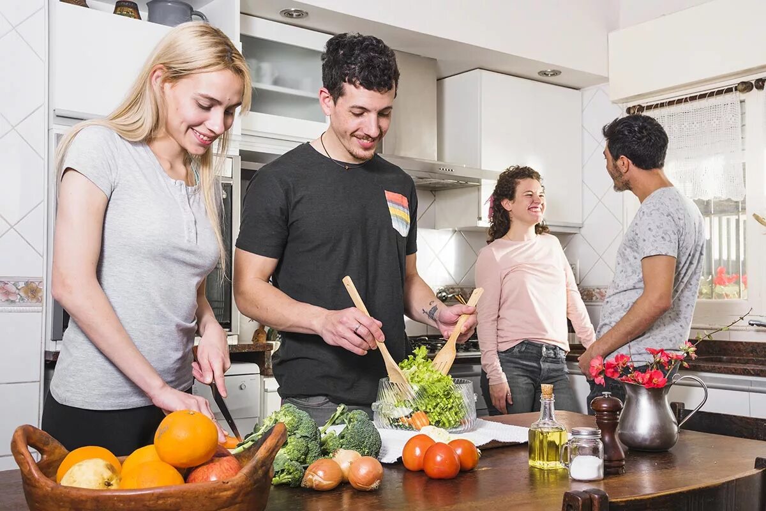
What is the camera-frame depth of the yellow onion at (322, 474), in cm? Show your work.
Opposite edges: (303, 475), (343, 475)
Physical size across the view ≈ 5.8 cm
Size in pixels = 343 - 303 = 40 px
Focal length ≈ 750 px
Depth = focal length · physical size / size in pixels = 750 · 5.8 / 40 = 108.8 cm
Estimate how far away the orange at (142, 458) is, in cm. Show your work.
Opposite edges: (121, 469), (159, 456)
Physical size across the view ≈ 4.6 cm
Size in pixels = √((159 - 121)² + (469 - 456)²) = 40 px
Depth = focal length · physical size / size in pixels = 750 · 4.6 / 40 = 86.2 cm
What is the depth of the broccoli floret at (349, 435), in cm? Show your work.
Opposite edges: (320, 436), (380, 436)
Physical size across the view ≈ 9.6 cm
Size in pixels = 380 - 320 = 60 px
Depth = focal length · physical size / size in pixels = 750 · 9.6 / 60 = 120.0 cm
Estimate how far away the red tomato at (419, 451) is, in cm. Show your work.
Opposite edges: (424, 434), (408, 470)
Physical size across the view ≈ 6.4 cm
Size in pixels = √((424 - 408)² + (470 - 434)²) = 39 px
Depth = focal length · physical size / size in pixels = 750 · 6.4 / 39 = 123.1 cm
